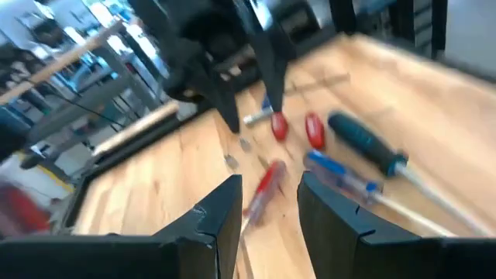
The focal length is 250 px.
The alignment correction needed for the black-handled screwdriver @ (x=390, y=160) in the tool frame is 14.2cm to the right and 5.6cm down.
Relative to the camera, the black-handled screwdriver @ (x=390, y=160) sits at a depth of 27.2cm.
